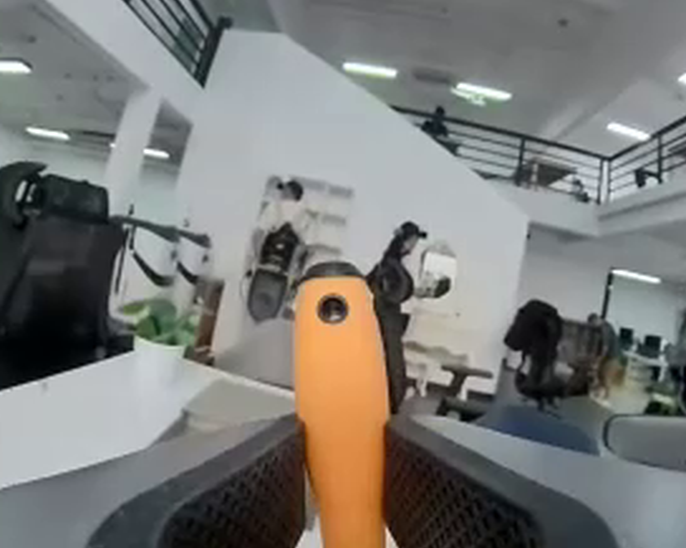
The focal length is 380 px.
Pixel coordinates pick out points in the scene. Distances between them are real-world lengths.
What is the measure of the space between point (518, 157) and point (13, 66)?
6.74 metres

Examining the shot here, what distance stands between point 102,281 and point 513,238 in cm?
374.9

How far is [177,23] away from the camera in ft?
11.35

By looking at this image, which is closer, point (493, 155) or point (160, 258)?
point (160, 258)

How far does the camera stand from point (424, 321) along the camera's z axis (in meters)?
3.76

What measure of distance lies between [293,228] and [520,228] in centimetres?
243.4

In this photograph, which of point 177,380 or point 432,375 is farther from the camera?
point 432,375

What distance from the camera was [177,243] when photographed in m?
3.10

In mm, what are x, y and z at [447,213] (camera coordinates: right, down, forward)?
(1093, -621, 3852)

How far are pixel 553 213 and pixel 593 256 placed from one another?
222.3 cm

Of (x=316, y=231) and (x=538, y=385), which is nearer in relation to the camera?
(x=538, y=385)

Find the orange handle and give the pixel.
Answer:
(344, 435)

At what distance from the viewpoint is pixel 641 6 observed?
4.01m

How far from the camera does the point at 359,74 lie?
25.729 feet

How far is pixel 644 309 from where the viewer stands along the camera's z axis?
6.52 metres

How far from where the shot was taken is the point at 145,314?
0.69 m

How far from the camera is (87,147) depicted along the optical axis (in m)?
5.55

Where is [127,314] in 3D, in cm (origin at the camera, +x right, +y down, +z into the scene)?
(-41.1, 8.4, 67.1)
